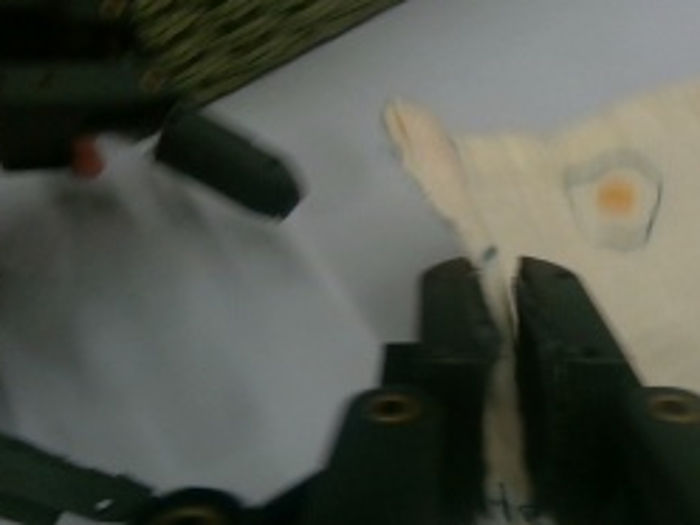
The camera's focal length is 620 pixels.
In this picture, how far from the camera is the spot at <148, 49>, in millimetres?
227 mm.
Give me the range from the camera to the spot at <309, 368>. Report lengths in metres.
0.186 m.
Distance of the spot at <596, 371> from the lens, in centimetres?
7.2 cm.
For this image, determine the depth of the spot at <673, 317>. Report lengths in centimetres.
15.6 cm.
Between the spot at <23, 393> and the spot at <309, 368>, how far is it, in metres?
0.094 m.
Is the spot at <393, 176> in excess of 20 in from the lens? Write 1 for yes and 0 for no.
0
